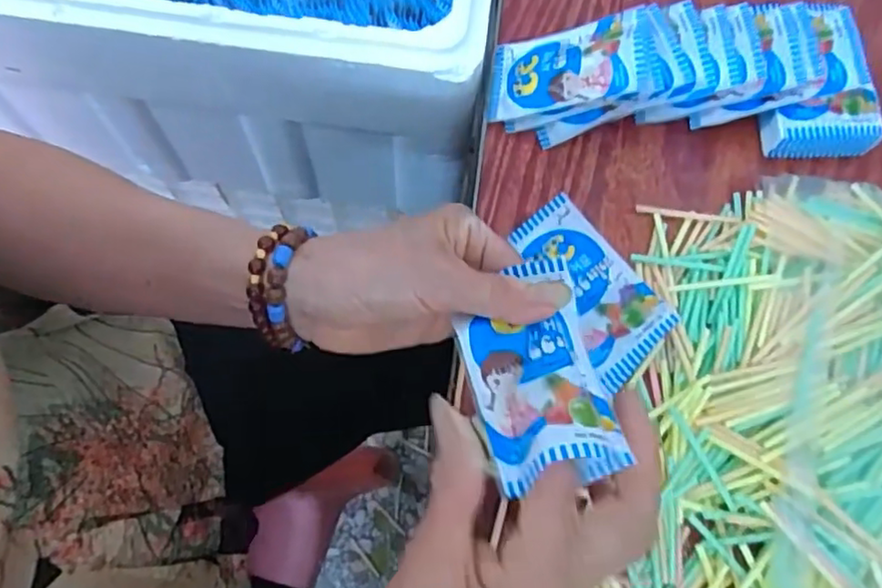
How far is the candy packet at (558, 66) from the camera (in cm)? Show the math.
Endpoints: (488, 97), (644, 52)
Real span ≈ 10.7 cm
Span in pixels = √((644 − 488)² + (97 − 52)²) = 162 px
Focal length ≈ 640 px
Depth = focal length × real span / span in pixels = 640 × 10.7 / 162 = 42.3 cm
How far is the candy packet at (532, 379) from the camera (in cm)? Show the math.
Endpoints: (511, 265), (585, 486)
Real span ≈ 9.9 cm
Span in pixels = √((585 − 511)² + (486 − 265)²) = 233 px
Depth = focal length × real span / span in pixels = 640 × 9.9 / 233 = 27.2 cm
